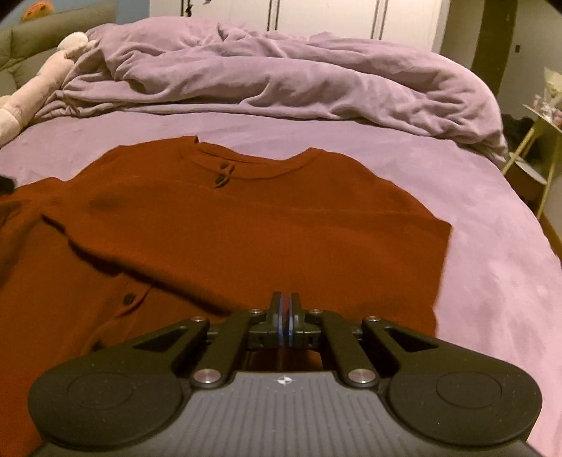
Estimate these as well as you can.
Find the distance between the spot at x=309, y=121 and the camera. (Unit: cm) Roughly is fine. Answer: Roughly 47 cm
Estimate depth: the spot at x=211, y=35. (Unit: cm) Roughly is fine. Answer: Roughly 76 cm
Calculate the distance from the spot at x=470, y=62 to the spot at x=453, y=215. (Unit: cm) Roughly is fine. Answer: Roughly 380 cm
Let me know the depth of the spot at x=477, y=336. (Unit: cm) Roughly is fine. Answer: Roughly 16 cm
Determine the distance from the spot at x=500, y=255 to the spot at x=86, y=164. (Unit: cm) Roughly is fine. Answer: Roughly 61 cm
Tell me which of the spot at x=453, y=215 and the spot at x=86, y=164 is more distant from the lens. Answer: The spot at x=86, y=164
